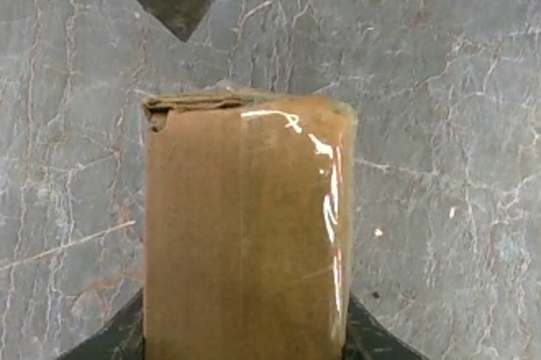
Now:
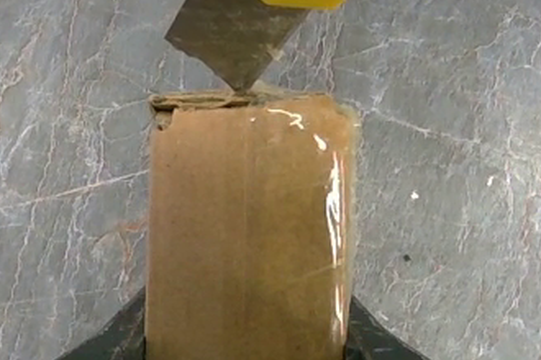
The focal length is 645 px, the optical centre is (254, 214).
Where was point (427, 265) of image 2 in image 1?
[396, 301]
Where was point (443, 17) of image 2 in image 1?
[391, 50]
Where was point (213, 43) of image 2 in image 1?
moved
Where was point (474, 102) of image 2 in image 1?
[429, 134]
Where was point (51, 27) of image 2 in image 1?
[10, 92]
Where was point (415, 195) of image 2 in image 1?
[379, 232]
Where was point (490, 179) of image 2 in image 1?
[452, 210]
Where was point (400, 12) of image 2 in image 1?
[348, 49]
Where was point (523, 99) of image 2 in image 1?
[478, 126]
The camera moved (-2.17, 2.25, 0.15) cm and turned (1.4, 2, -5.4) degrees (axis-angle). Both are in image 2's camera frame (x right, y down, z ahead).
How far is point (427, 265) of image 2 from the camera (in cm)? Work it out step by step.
Same point in image 1: (396, 301)
Lens distortion: small
Without the rotation = (396, 301) rotated by (-1.4, -2, 5.4) degrees = (364, 328)
Shift in x = 364 - 427 = -63 px
Pixels from centre = 364 - 254 = 110 px
Depth = (focal length * move right - pixels from centre * move ahead) / shift = (645 * (-2.17) - 110 * 0.15) / (-63) = (-1399.65 - 16.5) / (-63) = -1416.15 / (-63) = 22.5 cm
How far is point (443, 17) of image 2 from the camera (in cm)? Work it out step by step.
Same point in image 1: (391, 50)
Lens distortion: small
Without the rotation = (391, 50) rotated by (-1.4, -2, 5.4) degrees = (381, 80)
Shift in y = 80 - 17 = 63 px
Pixels from centre = 80 - 214 = -134 px
Depth = (focal length * move down - pixels from centre * move ahead) / shift = (645 * 2.25 - (-134) * 0.15) / 63 = (1451.25 - (-20.1)) / 63 = 1471.35 / 63 = 23.4 cm
